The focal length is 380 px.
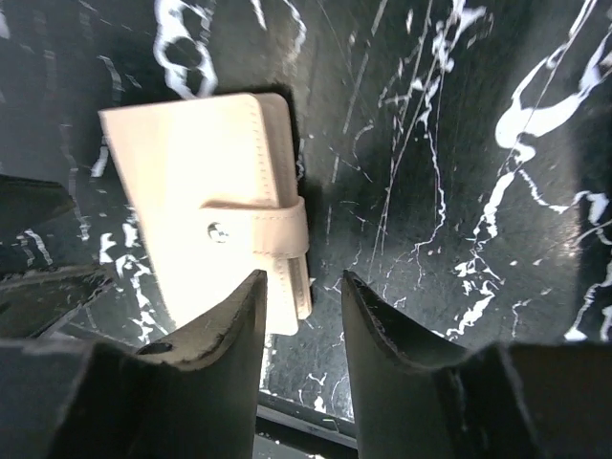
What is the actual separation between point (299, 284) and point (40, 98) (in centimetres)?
14.9

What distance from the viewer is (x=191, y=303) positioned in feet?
0.608

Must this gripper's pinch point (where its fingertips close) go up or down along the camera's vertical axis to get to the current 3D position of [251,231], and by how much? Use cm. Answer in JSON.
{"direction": "up", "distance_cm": 2.0}

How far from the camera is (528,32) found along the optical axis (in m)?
0.112

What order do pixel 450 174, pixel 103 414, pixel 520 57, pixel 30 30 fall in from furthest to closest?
pixel 30 30 → pixel 450 174 → pixel 520 57 → pixel 103 414

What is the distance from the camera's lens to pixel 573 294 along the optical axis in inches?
5.72

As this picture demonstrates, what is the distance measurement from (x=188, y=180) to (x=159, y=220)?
29 mm

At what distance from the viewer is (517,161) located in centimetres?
12.9

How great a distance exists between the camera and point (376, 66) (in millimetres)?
128

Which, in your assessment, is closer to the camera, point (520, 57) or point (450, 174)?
point (520, 57)

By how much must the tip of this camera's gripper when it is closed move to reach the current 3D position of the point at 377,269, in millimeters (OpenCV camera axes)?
(31, -4, 16)

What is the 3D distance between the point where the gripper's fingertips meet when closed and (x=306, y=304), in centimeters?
3.2

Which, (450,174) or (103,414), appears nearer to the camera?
(103,414)

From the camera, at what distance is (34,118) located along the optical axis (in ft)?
0.588

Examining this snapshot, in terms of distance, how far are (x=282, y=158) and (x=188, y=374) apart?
10.3cm

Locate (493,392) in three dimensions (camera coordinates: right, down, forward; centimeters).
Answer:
(1.8, 1.5, 3.6)

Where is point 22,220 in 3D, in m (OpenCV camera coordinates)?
(-0.130, -0.006, 0.168)

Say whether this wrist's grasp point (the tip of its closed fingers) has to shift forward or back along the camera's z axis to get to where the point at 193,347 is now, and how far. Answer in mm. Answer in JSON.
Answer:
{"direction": "back", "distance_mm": 73}

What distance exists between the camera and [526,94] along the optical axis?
12.0 cm

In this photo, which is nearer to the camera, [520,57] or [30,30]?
[520,57]

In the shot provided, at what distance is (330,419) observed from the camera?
0.745ft

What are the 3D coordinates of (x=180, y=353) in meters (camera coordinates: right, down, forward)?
(-0.025, 0.023, 0.072)

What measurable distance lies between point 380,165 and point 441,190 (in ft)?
0.082

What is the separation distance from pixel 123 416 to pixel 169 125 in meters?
0.125

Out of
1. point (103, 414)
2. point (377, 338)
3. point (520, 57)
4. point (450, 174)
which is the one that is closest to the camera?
point (103, 414)

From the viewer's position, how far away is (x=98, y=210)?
195 millimetres

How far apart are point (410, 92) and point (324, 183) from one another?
0.155 ft
